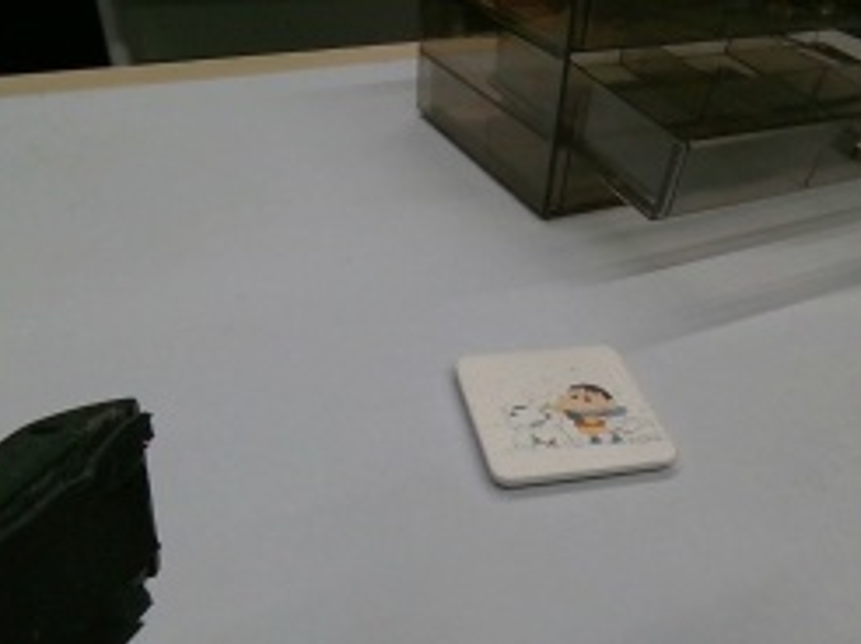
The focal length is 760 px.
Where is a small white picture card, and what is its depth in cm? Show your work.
Location: (561, 414)
Edge pixels: (472, 423), (646, 403)
Size in pixels = √((646 − 472)² + (423 − 403)²) = 175 px
Actual size ≈ 5.7 cm
Distance from the camera = focal length × actual size ÷ size in pixels = 760 × 5.7 ÷ 175 = 24.8 cm
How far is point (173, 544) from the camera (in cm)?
19.5
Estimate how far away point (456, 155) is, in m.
0.39
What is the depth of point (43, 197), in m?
0.32
